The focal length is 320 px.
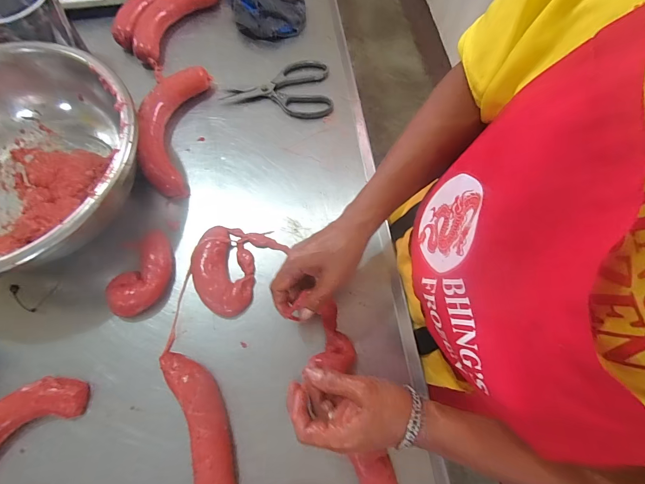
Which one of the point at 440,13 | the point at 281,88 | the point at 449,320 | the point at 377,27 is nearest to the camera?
the point at 449,320

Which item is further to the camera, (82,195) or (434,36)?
(434,36)

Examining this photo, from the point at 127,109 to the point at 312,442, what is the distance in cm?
45.7

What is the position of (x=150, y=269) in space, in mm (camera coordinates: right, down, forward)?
(-238, 38, 435)

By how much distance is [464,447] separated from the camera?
29.9 centimetres

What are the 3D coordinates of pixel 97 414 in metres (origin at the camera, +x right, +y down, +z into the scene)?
(-0.286, 0.218, 0.402)

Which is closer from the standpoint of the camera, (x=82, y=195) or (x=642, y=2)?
(x=642, y=2)

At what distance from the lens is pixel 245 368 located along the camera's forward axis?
1.374 ft

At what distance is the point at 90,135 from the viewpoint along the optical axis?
52.0cm

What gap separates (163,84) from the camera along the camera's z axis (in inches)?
20.30

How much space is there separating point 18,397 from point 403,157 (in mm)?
541

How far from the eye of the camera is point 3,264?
13.47 inches

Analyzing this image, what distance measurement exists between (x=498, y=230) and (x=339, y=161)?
34.0 cm

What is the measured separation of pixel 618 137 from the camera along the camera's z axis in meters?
0.160

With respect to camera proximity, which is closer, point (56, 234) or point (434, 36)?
point (56, 234)

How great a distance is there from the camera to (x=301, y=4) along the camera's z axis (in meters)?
0.617

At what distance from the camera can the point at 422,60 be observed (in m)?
1.706

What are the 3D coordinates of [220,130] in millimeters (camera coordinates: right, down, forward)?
(-178, -195, 547)

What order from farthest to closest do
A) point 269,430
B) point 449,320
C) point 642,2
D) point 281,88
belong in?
point 281,88, point 269,430, point 449,320, point 642,2

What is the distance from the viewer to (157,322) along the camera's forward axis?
1.442 feet

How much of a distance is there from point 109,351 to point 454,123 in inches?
20.42

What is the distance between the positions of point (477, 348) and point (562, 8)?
241mm

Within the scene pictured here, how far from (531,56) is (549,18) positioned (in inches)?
0.89
